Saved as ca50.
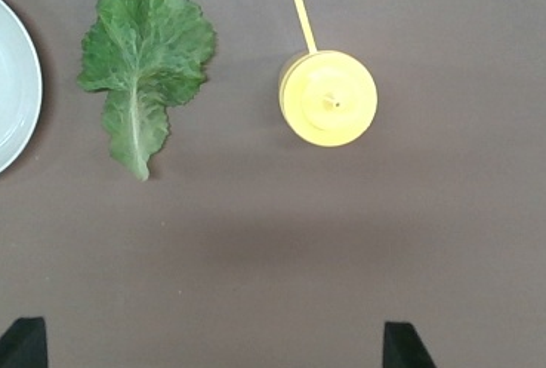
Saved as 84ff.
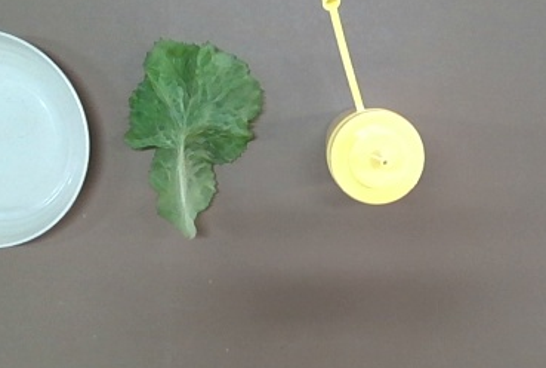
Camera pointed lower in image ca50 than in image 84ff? yes
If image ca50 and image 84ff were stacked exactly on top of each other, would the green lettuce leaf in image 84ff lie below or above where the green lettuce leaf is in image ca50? below
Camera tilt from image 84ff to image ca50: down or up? down
